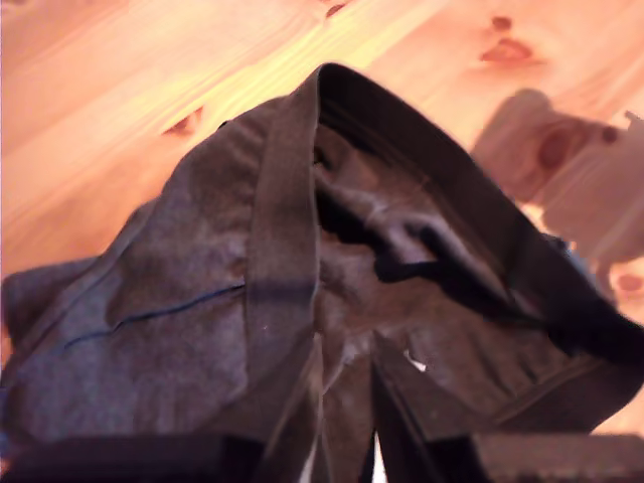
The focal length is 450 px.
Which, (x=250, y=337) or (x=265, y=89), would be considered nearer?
(x=250, y=337)

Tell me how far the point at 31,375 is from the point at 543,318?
254mm

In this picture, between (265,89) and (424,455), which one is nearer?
(424,455)

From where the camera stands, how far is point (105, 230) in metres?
0.267

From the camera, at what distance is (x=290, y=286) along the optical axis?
230 mm

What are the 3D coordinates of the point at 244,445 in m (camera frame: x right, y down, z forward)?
(-0.013, 0.028, 0.066)

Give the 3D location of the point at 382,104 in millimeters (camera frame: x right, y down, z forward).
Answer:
(28, -84, 260)

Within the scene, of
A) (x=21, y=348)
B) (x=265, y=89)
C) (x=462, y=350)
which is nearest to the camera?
(x=21, y=348)

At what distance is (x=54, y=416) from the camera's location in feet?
0.672

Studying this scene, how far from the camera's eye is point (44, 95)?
0.959 feet

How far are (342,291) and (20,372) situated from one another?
0.152 m

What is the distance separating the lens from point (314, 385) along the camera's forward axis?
11.5cm

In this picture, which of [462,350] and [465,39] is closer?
[462,350]

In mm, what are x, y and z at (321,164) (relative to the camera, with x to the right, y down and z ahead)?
(-7, -51, 270)

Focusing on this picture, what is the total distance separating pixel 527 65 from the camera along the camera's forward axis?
0.326m

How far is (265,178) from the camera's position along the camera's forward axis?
0.241m

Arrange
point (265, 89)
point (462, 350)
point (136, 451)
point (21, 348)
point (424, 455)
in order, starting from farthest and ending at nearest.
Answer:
1. point (265, 89)
2. point (462, 350)
3. point (21, 348)
4. point (424, 455)
5. point (136, 451)

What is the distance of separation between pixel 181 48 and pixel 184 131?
0.213ft

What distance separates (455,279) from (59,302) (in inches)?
7.81

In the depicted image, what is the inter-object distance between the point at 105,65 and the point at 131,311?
18.2cm

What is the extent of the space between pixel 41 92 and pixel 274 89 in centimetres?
14.8

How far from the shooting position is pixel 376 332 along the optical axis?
0.244 metres

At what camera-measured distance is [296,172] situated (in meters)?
0.232
